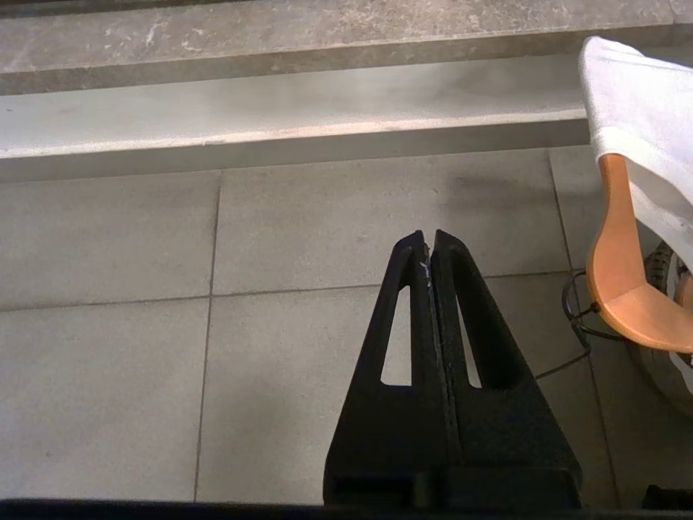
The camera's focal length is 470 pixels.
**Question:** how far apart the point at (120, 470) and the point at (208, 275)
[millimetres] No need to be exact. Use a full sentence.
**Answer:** The Euclidean distance from the point at (120, 470) to the point at (208, 275) measures 310 mm.

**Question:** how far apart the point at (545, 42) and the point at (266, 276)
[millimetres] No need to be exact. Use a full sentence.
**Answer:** The Euclidean distance from the point at (545, 42) to the point at (266, 276) measures 526 mm.

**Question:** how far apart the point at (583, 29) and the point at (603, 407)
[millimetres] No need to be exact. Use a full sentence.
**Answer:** The Euclidean distance from the point at (583, 29) to the point at (603, 407) measures 514 mm.

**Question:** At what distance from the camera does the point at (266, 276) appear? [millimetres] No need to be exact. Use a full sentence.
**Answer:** The point at (266, 276) appears at a camera distance of 783 mm.

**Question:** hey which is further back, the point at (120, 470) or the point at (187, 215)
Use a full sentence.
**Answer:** Between the point at (187, 215) and the point at (120, 470), the one that lies farther from the camera is the point at (187, 215).

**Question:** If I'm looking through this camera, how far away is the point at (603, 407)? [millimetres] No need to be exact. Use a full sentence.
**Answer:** In this image, the depth of the point at (603, 407) is roughly 655 mm.

